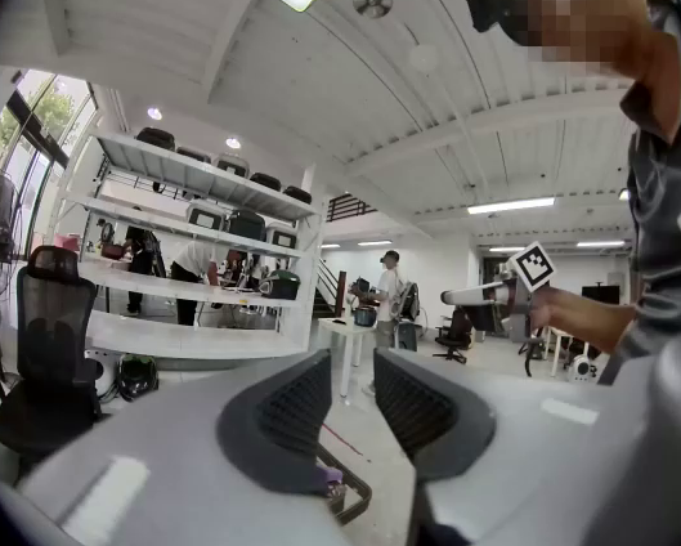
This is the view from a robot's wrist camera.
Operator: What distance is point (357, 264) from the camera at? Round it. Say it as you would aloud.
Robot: five hundred ninety-three centimetres
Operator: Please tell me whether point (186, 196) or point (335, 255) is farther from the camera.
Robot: point (335, 255)
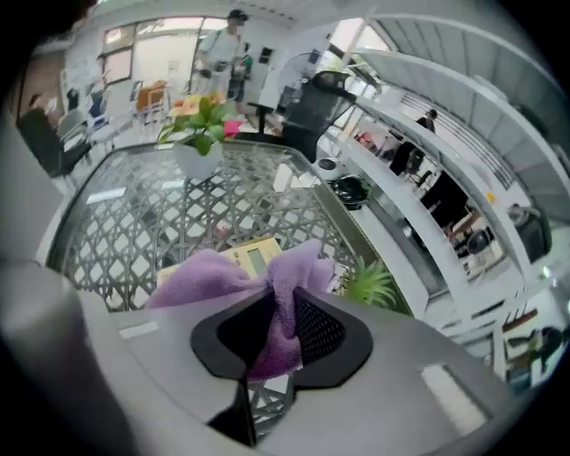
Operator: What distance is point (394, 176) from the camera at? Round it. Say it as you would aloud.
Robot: ninety-five centimetres
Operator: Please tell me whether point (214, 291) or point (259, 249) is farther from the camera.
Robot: point (259, 249)
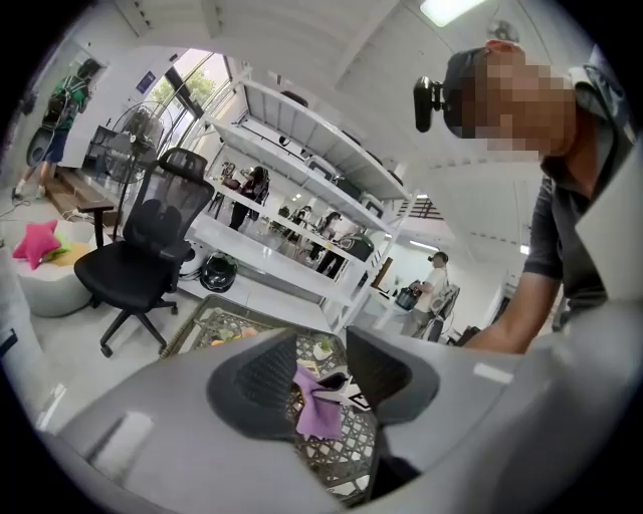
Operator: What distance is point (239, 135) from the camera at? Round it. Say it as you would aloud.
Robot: eighty-one centimetres
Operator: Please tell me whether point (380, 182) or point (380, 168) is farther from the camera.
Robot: point (380, 182)
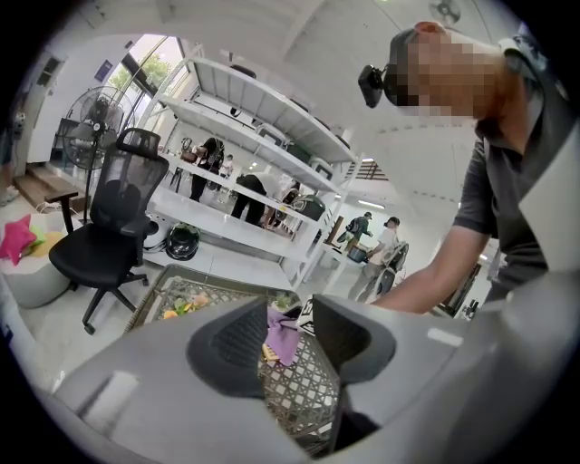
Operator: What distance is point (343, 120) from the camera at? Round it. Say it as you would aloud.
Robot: one hundred sixty-six centimetres
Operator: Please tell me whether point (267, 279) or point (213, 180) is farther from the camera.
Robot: point (267, 279)
